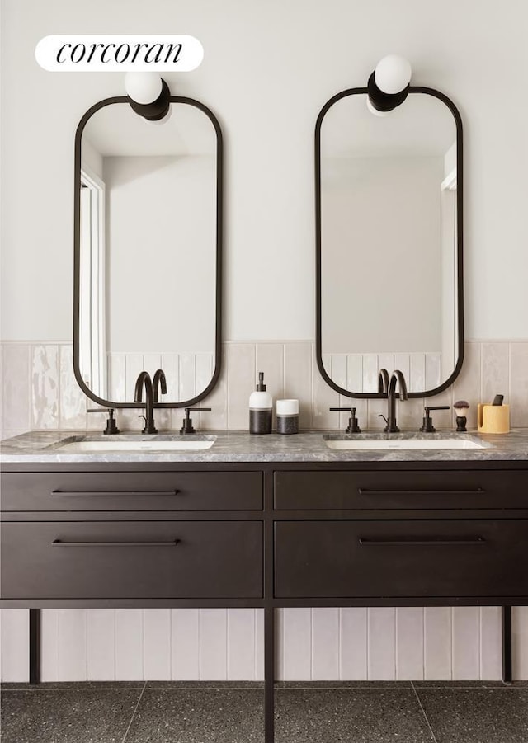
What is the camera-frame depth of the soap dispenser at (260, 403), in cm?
193.4
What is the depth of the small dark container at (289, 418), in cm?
191.9
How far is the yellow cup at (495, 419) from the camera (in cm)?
191.3
